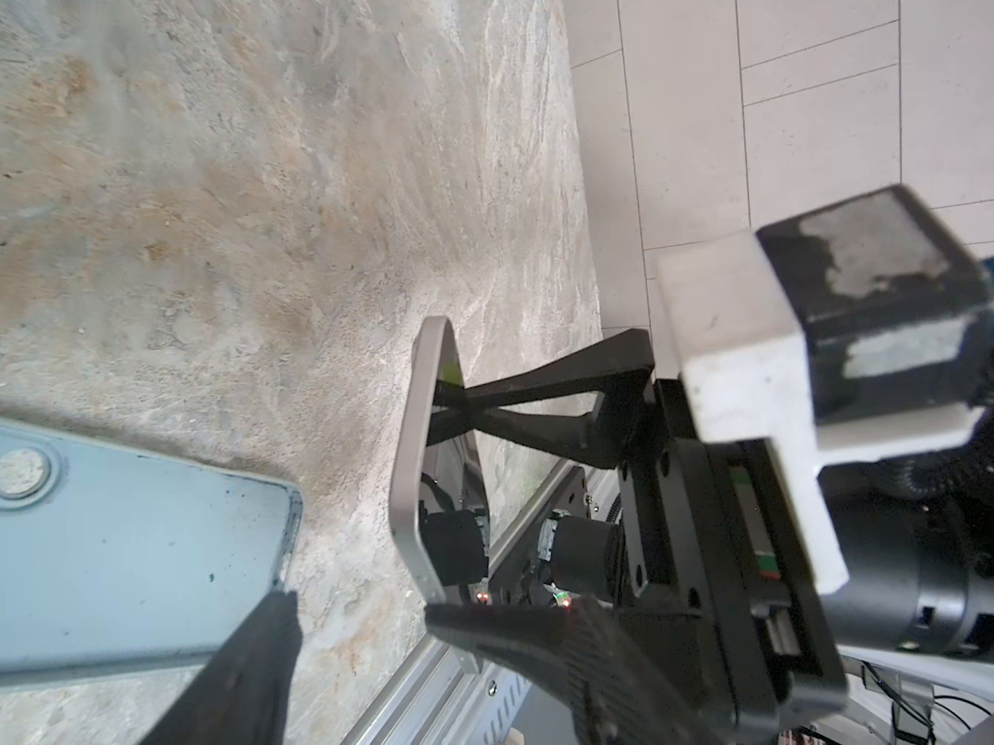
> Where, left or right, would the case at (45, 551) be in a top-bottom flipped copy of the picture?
left
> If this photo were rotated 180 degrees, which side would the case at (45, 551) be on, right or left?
right
